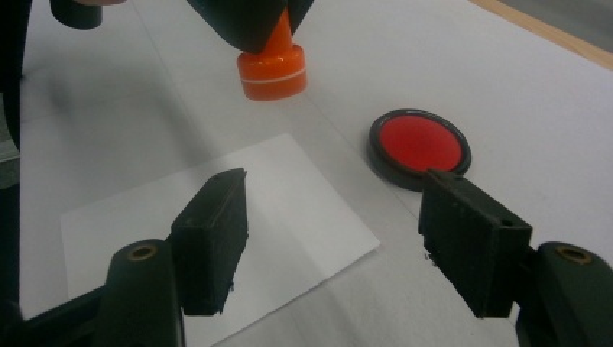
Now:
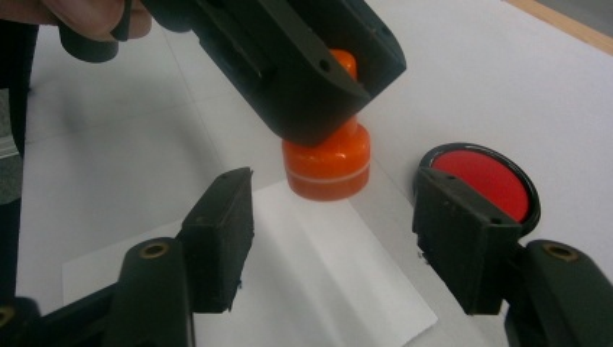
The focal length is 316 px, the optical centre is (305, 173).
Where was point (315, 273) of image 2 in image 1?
[280, 216]
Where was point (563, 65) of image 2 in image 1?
[504, 48]
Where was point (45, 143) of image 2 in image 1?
[38, 121]
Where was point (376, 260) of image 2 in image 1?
[332, 204]
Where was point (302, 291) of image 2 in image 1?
[268, 229]
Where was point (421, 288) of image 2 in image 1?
[369, 224]
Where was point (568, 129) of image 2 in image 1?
[504, 99]
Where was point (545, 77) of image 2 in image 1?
[488, 57]
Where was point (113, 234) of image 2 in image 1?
[104, 192]
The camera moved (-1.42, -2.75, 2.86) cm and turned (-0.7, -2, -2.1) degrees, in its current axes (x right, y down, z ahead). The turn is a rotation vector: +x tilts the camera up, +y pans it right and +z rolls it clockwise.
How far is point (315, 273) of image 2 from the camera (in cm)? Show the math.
Same point in image 1: (280, 216)
Lens distortion: small
Corrected for the turn = (280, 216) rotated by (0.7, 2, 2.1) degrees = (290, 211)
Parallax in y = 211 - 273 = -62 px
Pixels from centre = 211 - 173 = 38 px
Depth = (focal length · move down - pixels from centre · move ahead) / parallax = (316 · (-2.75) - 38 · 2.86) / (-62) = (-869 - 108.68) / (-62) = -977.68 / (-62) = 15.8 cm
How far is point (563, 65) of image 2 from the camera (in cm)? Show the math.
Same point in image 1: (504, 48)
Lens distortion: small
Corrected for the turn = (504, 48) rotated by (0.7, 2, 2.1) degrees = (525, 48)
Parallax in x = 525 - 563 = -38 px
Pixels from centre = 525 - 305 = 220 px
Depth = (focal length · move right - pixels from centre · move ahead) / parallax = (316 · (-1.42) - 220 · 2.86) / (-38) = (-448.72 - 629.2) / (-38) = -1077.92 / (-38) = 28.4 cm
